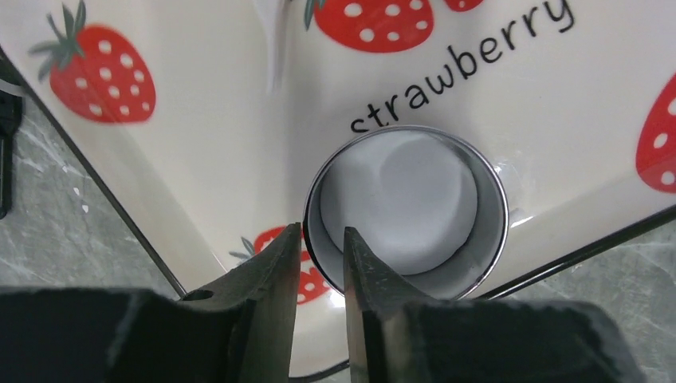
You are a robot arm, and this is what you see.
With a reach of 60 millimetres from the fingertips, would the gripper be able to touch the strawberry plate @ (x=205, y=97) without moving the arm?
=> No
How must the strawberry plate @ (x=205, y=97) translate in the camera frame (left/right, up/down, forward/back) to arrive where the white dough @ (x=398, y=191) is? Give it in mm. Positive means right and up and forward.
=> 95, -47, -7
